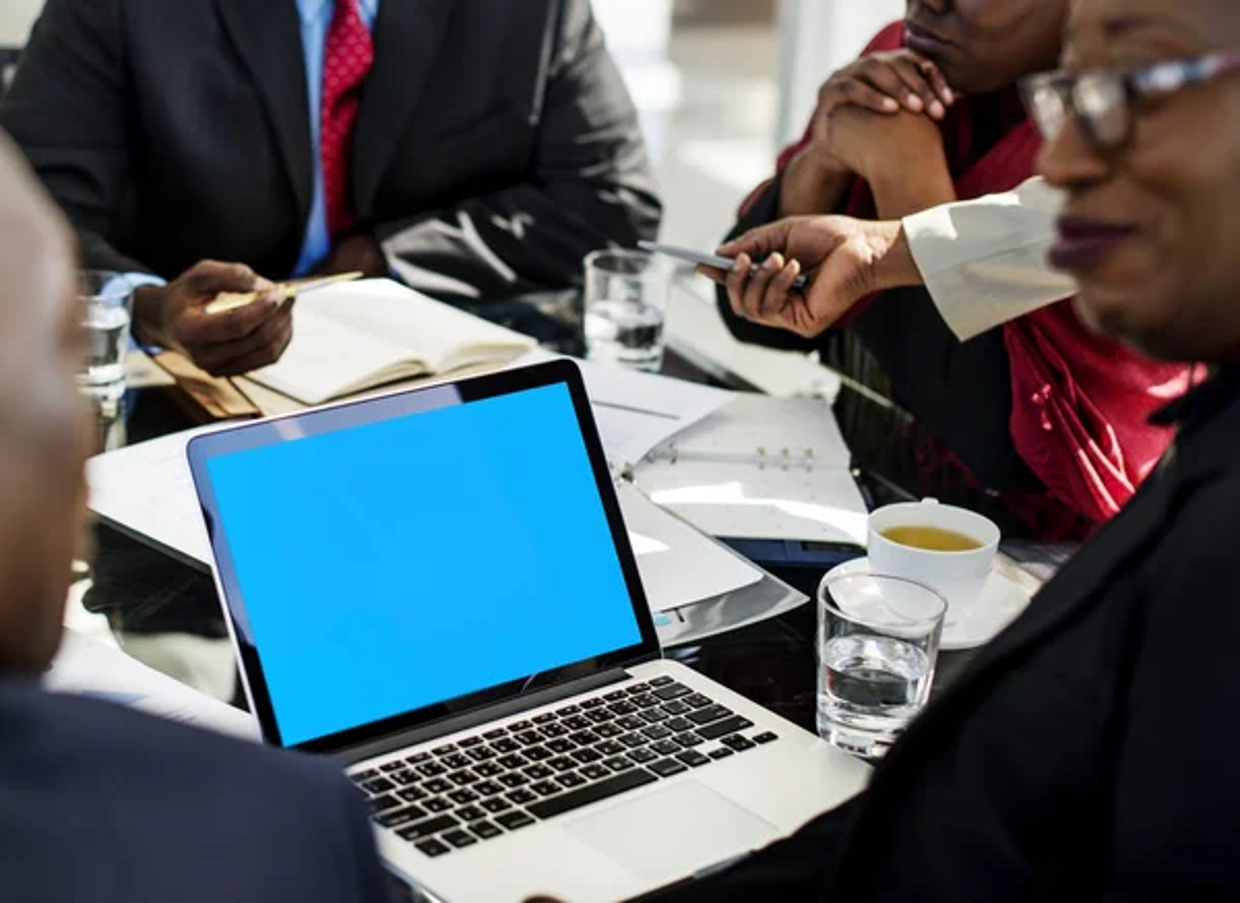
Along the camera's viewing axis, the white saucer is 5.7ft out.
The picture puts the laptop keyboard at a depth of 5.1ft.
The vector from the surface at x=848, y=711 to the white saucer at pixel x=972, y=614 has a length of 0.5ft.
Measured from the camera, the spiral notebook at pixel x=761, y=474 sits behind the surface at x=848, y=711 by 1.1ft.
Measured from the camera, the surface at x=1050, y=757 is 4.4ft away.
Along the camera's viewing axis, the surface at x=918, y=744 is 4.6ft out.
